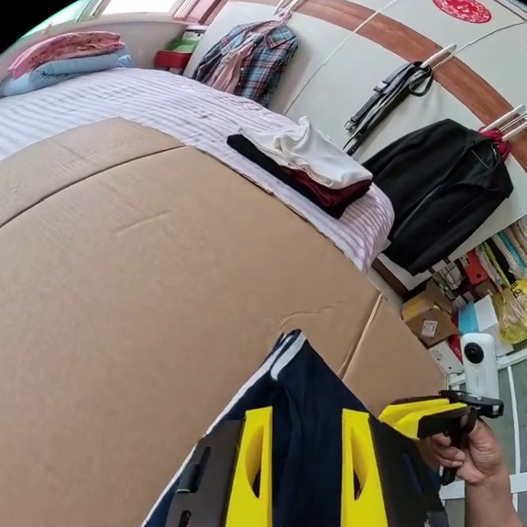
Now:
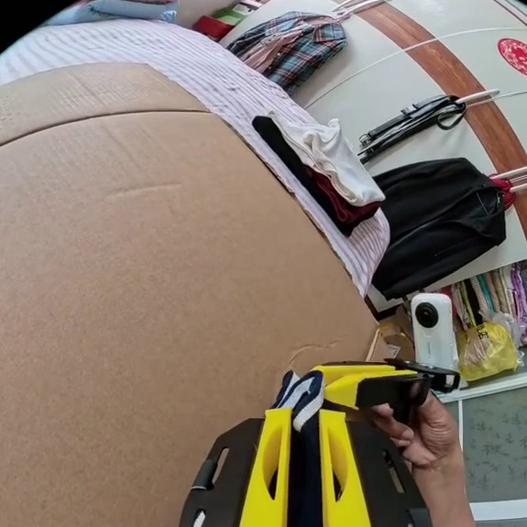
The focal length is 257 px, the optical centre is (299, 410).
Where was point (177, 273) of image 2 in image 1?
[177, 274]
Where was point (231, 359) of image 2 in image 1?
[226, 327]
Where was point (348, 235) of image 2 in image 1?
[339, 216]
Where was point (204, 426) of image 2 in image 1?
[206, 375]
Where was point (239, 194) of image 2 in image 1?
[222, 207]
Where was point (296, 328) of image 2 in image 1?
[285, 299]
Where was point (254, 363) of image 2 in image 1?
[246, 328]
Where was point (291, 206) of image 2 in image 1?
[273, 204]
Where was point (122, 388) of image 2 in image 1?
[143, 352]
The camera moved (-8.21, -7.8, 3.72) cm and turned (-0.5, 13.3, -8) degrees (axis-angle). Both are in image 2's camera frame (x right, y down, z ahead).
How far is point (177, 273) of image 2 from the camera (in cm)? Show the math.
Same point in image 1: (177, 274)
Lens distortion: too large to triangulate
Estimated depth ≈ 22.1 cm
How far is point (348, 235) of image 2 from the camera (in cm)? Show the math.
Same point in image 1: (339, 216)
Lens distortion: too large to triangulate
Estimated depth ≈ 57.6 cm
